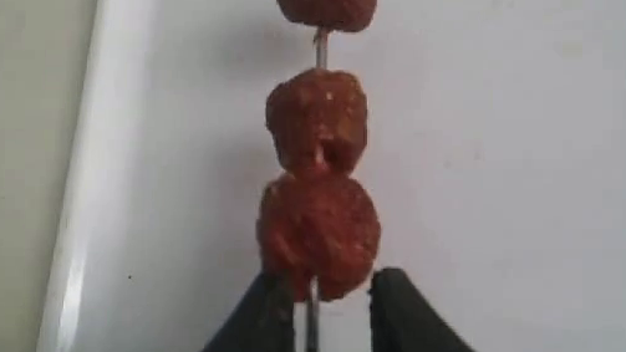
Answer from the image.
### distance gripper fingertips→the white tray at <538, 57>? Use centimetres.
8.5 cm

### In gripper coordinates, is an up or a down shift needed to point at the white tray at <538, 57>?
up

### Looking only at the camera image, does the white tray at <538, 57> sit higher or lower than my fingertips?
higher

